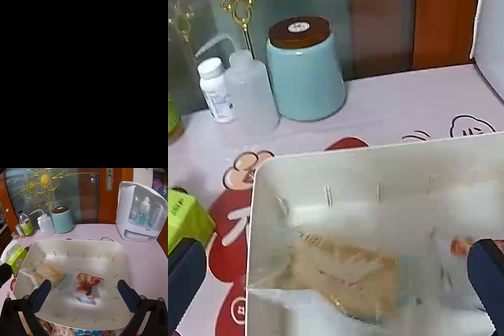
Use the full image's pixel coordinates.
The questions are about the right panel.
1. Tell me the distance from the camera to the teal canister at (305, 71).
Around 16.0 inches.
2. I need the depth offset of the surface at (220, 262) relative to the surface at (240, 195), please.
Around -2.5 inches.
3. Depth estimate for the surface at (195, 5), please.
Around 16.5 inches.
